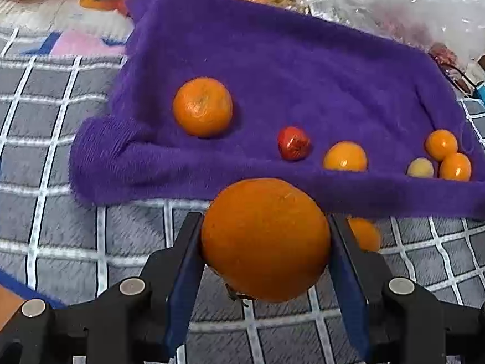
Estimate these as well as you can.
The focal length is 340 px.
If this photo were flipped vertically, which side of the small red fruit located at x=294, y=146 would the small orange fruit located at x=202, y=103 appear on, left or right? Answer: Left.
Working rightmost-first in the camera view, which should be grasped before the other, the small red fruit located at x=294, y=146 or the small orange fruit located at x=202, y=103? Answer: The small red fruit.
